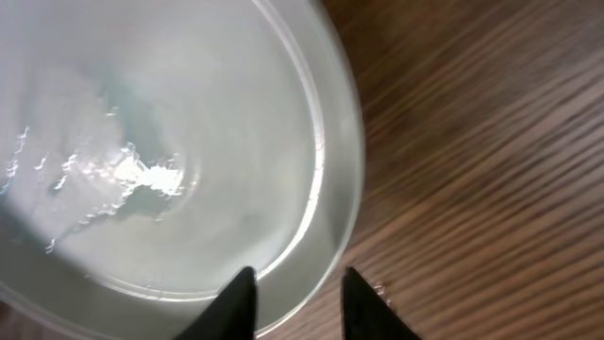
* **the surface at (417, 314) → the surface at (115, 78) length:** 16 centimetres.
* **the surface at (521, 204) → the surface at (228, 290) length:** 11 centimetres.
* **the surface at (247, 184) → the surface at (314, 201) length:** 3 centimetres.
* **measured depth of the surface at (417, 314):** 14 centimetres.
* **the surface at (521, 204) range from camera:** 11 centimetres.
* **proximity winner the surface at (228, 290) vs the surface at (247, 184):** The surface at (228, 290).
